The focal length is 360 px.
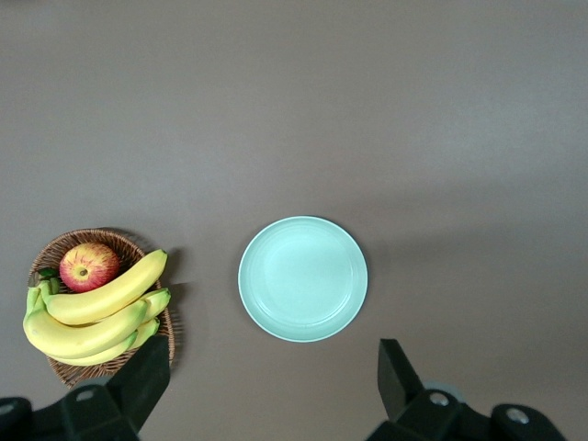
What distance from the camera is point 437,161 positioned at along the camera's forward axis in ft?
1.821

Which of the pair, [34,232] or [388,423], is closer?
[388,423]

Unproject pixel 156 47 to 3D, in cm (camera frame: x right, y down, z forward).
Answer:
(-21.3, -27.0, 53.8)

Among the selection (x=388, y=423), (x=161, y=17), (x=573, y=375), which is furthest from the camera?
(x=573, y=375)

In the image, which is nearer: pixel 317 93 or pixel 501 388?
pixel 317 93

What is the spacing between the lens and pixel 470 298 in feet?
1.889

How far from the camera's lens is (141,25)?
0.534 m

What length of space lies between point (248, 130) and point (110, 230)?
0.888 feet

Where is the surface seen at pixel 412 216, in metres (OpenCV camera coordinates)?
(0.184, -0.013, 0.564)

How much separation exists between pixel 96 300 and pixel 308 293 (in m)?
0.305

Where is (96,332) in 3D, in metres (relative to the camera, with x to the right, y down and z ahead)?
(-0.272, 0.146, 0.479)

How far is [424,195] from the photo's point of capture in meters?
0.560

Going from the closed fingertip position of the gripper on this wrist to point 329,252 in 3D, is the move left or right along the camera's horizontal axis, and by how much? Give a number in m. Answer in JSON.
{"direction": "right", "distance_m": 0.062}

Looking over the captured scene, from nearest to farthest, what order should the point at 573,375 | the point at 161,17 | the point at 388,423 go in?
the point at 388,423, the point at 161,17, the point at 573,375

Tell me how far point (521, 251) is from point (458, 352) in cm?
19.3

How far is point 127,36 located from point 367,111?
0.383 m

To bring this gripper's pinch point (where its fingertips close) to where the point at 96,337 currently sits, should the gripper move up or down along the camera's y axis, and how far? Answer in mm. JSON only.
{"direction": "down", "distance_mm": 90}

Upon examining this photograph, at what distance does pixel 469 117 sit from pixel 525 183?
13.9 cm

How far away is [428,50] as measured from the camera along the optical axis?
21.19 inches

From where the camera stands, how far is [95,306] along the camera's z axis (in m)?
0.484

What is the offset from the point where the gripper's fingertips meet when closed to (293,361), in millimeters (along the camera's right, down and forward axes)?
(5, 164, 422)

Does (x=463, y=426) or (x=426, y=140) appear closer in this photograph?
(x=463, y=426)

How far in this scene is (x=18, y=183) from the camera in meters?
0.556

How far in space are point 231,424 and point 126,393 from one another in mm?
561

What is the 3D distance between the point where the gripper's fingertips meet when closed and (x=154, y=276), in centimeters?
39.6

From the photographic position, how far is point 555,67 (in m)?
0.540

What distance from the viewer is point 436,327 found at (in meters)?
0.580
